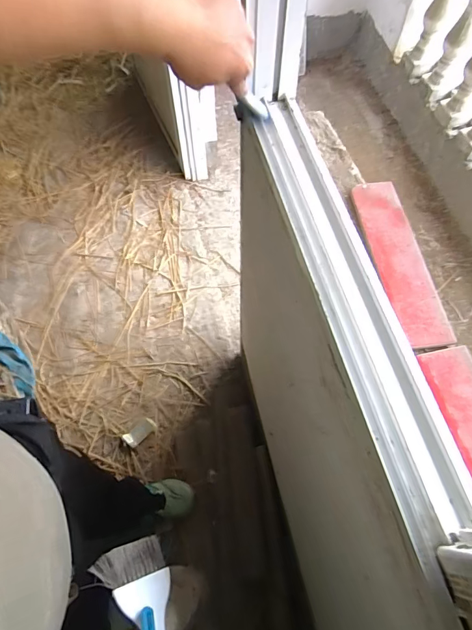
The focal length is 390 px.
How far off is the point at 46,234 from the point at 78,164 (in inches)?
15.82

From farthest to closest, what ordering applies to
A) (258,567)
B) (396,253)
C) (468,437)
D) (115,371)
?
(115,371), (258,567), (396,253), (468,437)

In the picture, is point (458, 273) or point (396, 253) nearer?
point (396, 253)

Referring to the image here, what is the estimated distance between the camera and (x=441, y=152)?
1.812 meters

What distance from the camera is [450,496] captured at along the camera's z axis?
0.341 metres

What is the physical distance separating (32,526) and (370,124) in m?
2.294

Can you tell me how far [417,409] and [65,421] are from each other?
1261 mm

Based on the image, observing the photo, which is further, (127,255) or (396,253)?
(127,255)

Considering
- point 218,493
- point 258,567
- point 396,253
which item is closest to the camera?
point 396,253

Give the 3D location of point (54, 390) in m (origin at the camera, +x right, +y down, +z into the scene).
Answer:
(-0.654, 0.270, 1.393)

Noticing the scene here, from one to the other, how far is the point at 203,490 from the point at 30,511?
921 millimetres

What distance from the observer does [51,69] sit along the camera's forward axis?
6.753 ft

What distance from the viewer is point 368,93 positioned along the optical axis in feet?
7.017

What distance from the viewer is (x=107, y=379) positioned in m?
1.419

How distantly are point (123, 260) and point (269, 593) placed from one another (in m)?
1.271

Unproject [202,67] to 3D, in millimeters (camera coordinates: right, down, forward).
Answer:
(-35, -259, 405)

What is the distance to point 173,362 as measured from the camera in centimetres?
145.1

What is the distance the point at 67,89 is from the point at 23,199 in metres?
0.745

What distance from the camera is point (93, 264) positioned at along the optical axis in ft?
5.280

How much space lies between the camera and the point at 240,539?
3.604 feet

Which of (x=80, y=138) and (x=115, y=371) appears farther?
(x=80, y=138)

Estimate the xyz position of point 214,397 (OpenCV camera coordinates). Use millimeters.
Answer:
(-74, 292, 1361)

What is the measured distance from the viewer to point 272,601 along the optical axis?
104.0 centimetres
